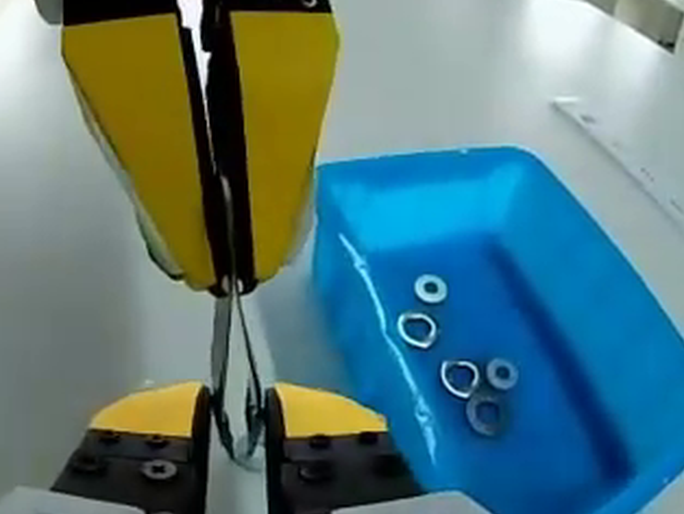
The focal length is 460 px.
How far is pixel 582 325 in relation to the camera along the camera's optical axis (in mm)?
193

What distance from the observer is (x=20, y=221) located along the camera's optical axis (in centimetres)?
20.2

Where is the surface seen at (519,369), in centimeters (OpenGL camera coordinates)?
(8.0, -5.1, -19.1)

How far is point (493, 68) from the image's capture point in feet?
1.415

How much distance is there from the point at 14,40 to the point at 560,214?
0.532 meters

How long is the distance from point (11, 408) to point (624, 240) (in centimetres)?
34.3

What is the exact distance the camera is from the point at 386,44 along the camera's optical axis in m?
0.431

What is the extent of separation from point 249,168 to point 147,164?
17 millimetres

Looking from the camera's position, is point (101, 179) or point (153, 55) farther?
point (101, 179)

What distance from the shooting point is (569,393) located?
18.4cm

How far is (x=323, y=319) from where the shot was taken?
199 millimetres

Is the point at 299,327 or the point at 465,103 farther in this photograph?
the point at 465,103

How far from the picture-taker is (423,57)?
420 millimetres

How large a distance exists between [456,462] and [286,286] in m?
0.107

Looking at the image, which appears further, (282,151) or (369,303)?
(369,303)

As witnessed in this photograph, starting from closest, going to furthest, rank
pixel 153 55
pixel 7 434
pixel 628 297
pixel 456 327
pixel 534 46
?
pixel 153 55, pixel 7 434, pixel 628 297, pixel 456 327, pixel 534 46

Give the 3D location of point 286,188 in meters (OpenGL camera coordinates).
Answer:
(-0.009, 0.011, -0.075)

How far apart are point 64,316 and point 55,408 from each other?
45mm

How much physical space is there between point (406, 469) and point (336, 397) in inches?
1.17

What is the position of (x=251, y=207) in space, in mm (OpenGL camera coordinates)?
(-15, 8, -73)

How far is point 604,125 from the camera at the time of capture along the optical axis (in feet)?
1.250

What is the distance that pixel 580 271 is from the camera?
0.635 ft

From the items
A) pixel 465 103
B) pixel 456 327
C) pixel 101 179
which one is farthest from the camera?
pixel 465 103
